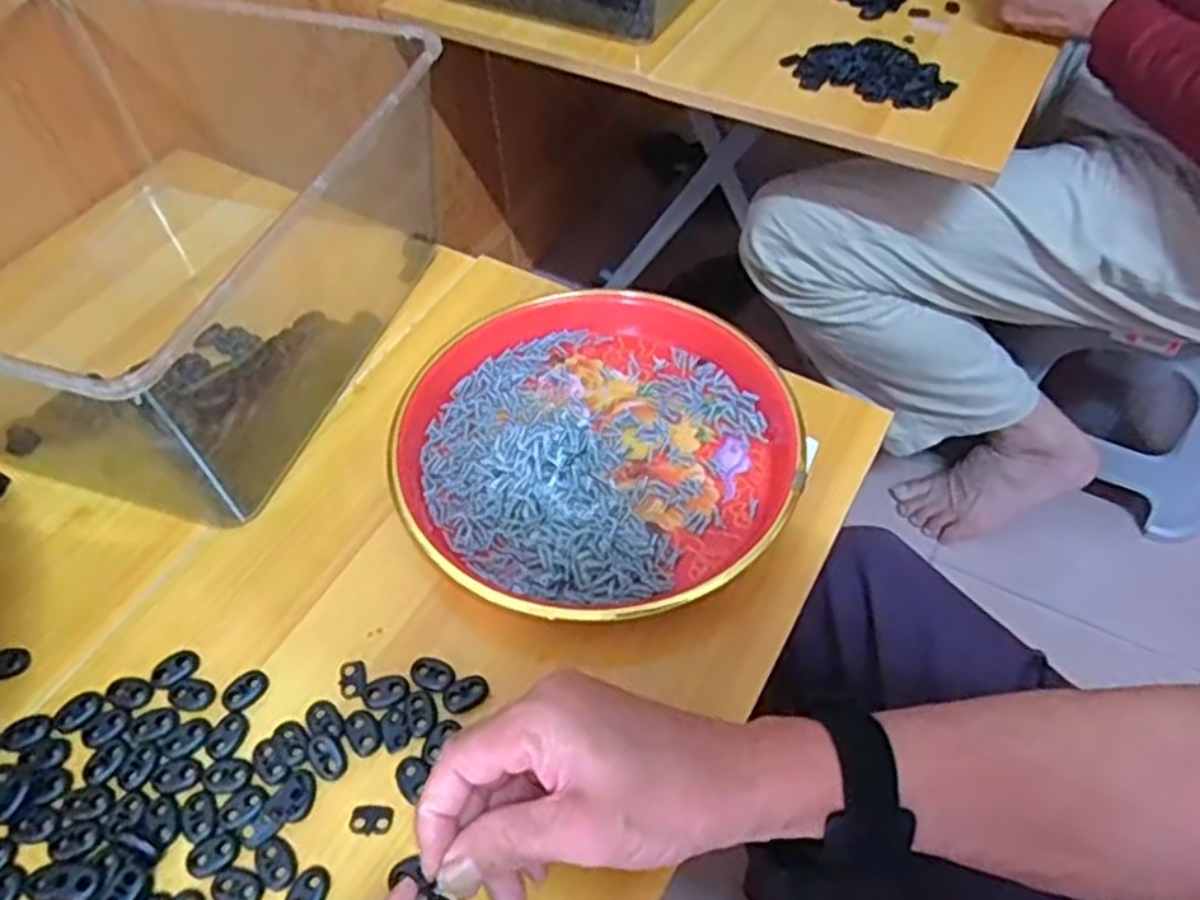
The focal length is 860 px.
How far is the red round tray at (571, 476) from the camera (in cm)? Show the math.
Opposite edges: (388, 455), (807, 455)
Actual span ≈ 23.2 cm
Apparent span = 807 - 388 = 419 px
Distance from the camera = focal length · actual span / apparent span = 860 · 23.2 / 419 = 47.6 cm
